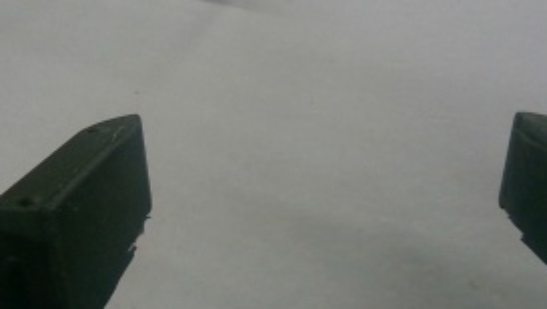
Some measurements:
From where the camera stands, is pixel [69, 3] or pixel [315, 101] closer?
pixel [315, 101]
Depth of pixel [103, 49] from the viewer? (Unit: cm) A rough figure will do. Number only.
19
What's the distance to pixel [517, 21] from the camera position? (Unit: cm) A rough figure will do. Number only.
17
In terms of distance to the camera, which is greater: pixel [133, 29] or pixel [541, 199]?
pixel [133, 29]
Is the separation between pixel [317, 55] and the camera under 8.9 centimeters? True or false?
false
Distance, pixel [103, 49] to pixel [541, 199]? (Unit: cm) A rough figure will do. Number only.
17
